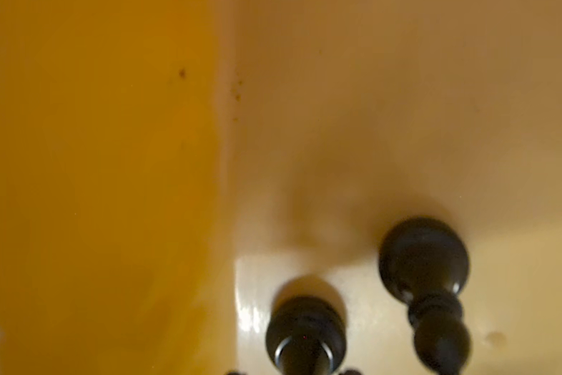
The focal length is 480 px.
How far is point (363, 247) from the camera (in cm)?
11.3
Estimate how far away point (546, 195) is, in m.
0.11
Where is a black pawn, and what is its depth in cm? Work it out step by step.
Position in the image: (425, 261)
Edges: (403, 221), (468, 358)
Apparent span = √((468 − 403)² + (358 − 221)²) = 152 px
Real span ≈ 3.0 cm
Distance = focal length × real span ÷ apparent span = 480 × 3.0 ÷ 152 = 9.5 cm
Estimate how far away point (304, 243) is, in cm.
11.4
